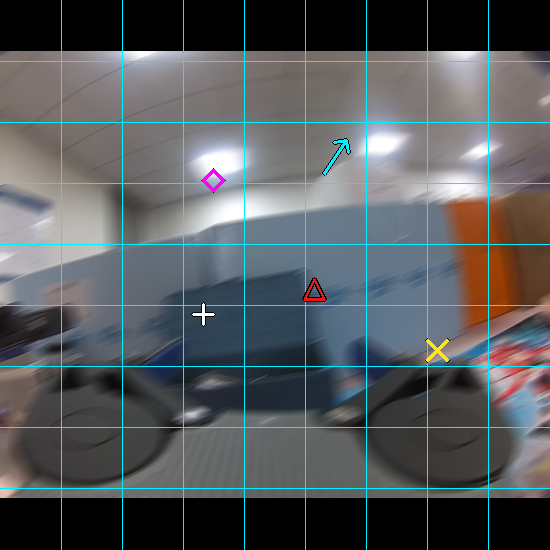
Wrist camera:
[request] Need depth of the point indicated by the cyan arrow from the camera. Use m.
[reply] Approximately 2.990 m
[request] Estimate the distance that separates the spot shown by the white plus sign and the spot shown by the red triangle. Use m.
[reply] Approximately 0.163 m
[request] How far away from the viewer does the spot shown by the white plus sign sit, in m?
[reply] Approximately 0.339 m
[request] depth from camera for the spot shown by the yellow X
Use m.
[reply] Approximately 0.376 m
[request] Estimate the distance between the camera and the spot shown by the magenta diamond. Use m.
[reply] Approximately 3.680 m
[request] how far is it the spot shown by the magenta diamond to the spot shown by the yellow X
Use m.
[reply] Approximately 3.855 m
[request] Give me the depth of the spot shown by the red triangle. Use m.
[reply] Approximately 0.378 m
